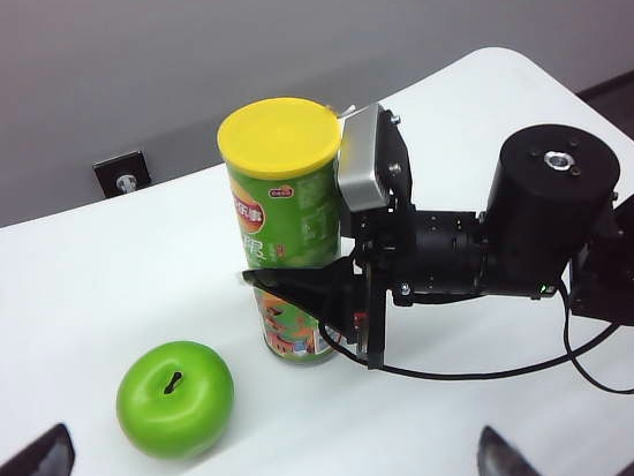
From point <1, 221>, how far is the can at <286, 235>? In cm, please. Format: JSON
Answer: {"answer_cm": 80.3}
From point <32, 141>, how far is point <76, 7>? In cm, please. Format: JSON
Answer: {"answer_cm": 23.3}
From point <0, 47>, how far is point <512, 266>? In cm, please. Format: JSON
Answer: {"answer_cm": 71.2}
